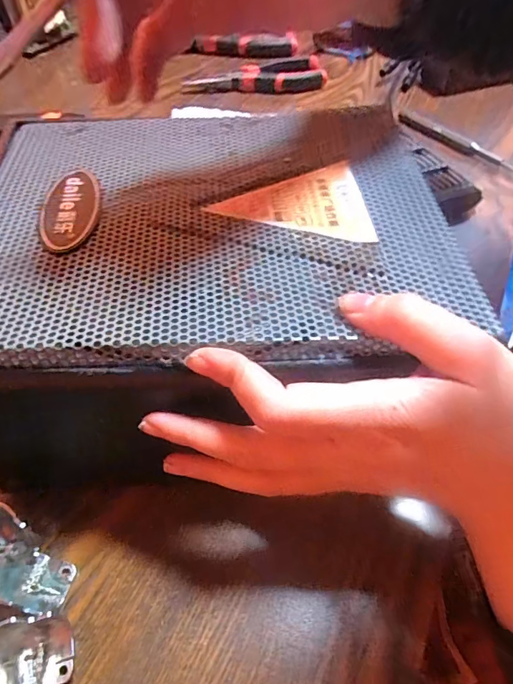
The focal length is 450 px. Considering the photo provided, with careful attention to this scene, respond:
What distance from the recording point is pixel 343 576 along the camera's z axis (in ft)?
0.667

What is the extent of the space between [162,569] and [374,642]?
4.15 inches

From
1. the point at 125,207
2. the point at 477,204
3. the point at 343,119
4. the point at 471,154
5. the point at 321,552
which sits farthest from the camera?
the point at 471,154

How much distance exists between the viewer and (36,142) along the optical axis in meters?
0.266

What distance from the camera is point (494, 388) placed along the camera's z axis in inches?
6.10

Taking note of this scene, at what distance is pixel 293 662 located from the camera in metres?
0.178

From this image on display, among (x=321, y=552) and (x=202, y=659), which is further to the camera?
(x=321, y=552)

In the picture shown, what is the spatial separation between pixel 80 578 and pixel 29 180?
0.669ft

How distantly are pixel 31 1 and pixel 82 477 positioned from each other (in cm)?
65.0

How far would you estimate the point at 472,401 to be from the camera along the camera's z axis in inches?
6.02

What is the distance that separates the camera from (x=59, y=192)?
0.242 metres

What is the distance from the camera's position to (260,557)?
0.211 meters

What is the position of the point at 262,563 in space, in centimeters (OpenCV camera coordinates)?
(0.3, 11.3, 20.9)

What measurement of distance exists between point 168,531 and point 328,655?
3.81 inches

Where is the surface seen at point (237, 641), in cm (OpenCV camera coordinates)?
(-0.9, 13.8, 18.3)

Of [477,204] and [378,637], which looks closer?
[378,637]

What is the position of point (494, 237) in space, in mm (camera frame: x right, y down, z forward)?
(198, -79, 412)

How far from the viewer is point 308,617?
191 millimetres

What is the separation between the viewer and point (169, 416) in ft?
0.568

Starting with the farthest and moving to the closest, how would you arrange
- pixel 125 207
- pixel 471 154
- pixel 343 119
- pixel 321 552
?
pixel 471 154, pixel 343 119, pixel 125 207, pixel 321 552

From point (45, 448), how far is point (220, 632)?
5.24 inches

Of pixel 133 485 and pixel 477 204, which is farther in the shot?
pixel 477 204
